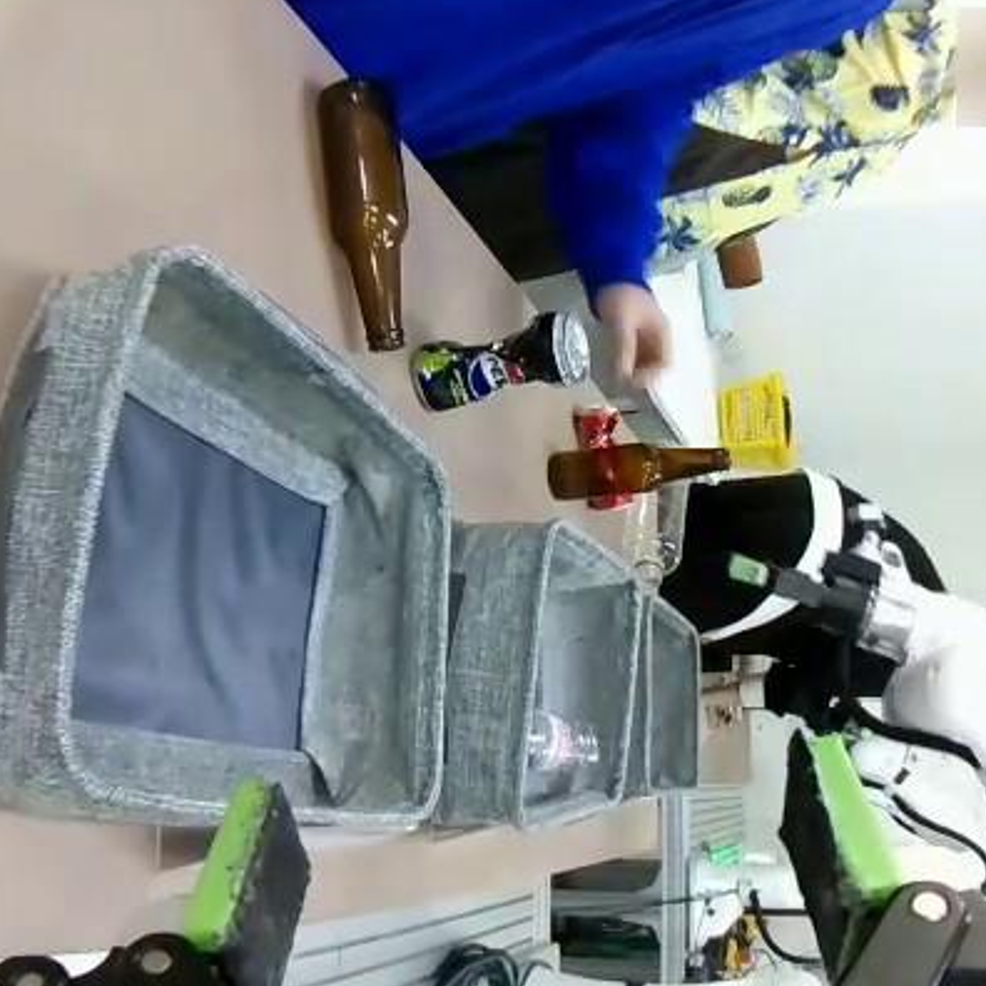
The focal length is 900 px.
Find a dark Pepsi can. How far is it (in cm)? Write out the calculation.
Position in the image: (504, 367)
Endpoints: (411, 380), (589, 342)
Size in pixels = sqrt((589 - 411)^2 + (380 - 342)^2) = 182 px
True size: about 13.9 cm
Depth = focal length * true size / size in pixels = 900 * 13.9 / 182 = 68.7 cm
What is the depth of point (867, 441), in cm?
332.5
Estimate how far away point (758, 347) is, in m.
2.697
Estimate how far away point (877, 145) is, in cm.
119.1
